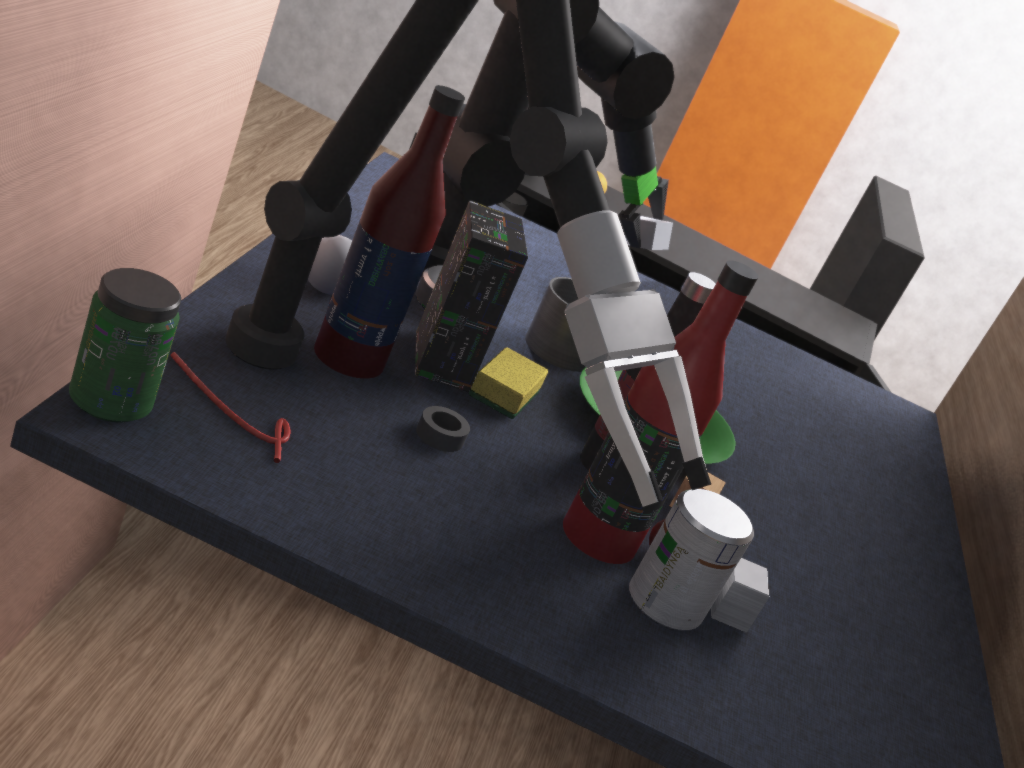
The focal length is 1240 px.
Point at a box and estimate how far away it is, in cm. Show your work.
Location: (470, 296)
Endpoints: (436, 381), (504, 213)
Size in the image = √((504 - 436)² + (381 - 213)²) = 181 px
Real size ≈ 19.1 cm
Depth = focal length · real size / size in the image = 1240 · 19.1 / 181 = 130.9 cm
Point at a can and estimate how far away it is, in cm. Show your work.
Location: (690, 559)
Endpoints: (655, 622), (726, 498)
Size in the image = √((726 - 655)² + (622 - 498)²) = 143 px
Real size ≈ 12.7 cm
Depth = focal length · real size / size in the image = 1240 · 12.7 / 143 = 110.1 cm
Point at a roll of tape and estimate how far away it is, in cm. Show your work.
Location: (443, 428)
Endpoints: (420, 418), (465, 439)
Size in the image = √((465 - 420)² + (439 - 418)²) = 50 px
Real size ≈ 4.9 cm
Depth = focal length · real size / size in the image = 1240 · 4.9 / 50 = 121.5 cm
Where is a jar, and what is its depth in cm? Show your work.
Location: (125, 345)
Endpoints: (102, 419), (147, 271)
Size in the image = √((147 - 102)² + (419 - 271)²) = 155 px
Real size ≈ 12.9 cm
Depth = focal length · real size / size in the image = 1240 · 12.9 / 155 = 103.2 cm
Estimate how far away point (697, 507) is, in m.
1.083
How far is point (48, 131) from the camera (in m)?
1.319
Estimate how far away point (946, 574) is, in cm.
140.3
